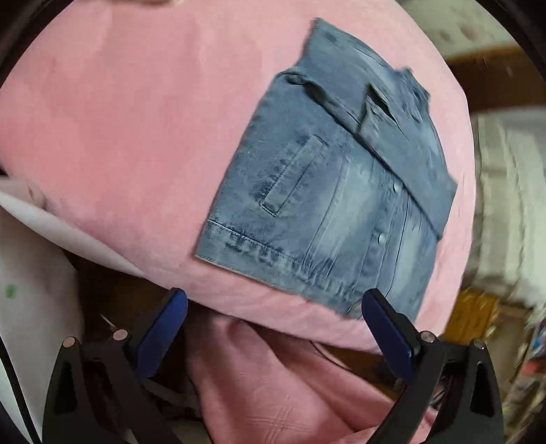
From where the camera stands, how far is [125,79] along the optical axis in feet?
0.453

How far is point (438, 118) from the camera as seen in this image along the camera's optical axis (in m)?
0.441

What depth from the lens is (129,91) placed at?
0.465 ft

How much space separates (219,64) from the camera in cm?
17.8

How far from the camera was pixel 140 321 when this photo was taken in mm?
71

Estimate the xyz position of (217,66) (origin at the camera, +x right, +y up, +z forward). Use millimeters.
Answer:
(-59, 166, 177)

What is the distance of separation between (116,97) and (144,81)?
3.2 centimetres

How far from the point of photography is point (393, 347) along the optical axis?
69mm

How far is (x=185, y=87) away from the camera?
0.166m

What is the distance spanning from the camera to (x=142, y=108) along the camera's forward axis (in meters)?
0.150

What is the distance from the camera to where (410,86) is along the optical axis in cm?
36.6

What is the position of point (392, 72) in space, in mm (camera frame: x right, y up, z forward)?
(267, 341, 336)

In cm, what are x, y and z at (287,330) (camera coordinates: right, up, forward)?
(1.9, -14.4, 25.9)
